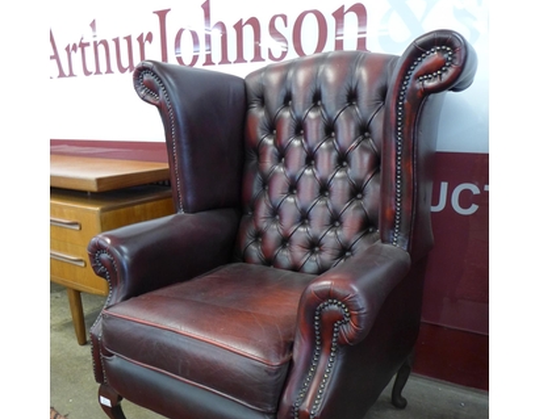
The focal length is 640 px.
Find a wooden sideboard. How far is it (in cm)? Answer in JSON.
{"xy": [96, 214], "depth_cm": 203.4}
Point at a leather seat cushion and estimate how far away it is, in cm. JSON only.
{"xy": [216, 331], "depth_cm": 142.5}
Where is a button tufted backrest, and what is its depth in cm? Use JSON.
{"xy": [312, 159], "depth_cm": 184.8}
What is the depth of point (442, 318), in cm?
199.7
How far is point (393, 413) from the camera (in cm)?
190.8
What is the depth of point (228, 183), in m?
1.96
